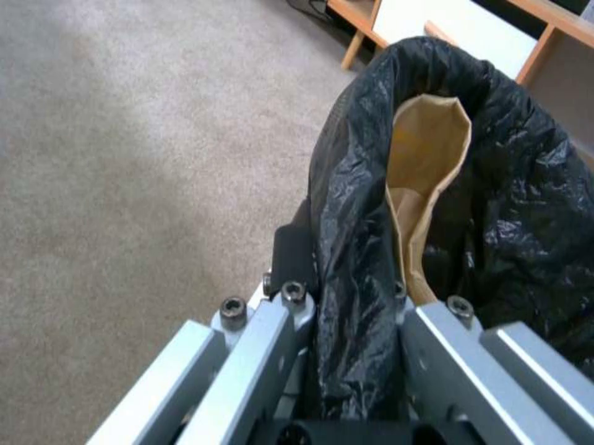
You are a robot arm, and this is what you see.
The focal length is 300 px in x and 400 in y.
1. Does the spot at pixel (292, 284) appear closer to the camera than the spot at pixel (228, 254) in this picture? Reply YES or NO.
YES.
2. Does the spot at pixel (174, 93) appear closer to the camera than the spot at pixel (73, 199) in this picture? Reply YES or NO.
NO.
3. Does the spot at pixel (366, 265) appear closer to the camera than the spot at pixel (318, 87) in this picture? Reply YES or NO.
YES.
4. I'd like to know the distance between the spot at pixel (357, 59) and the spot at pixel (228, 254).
Around 40.1 inches, point to point.
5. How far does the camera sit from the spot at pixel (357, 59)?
Estimated at 51.7 inches.
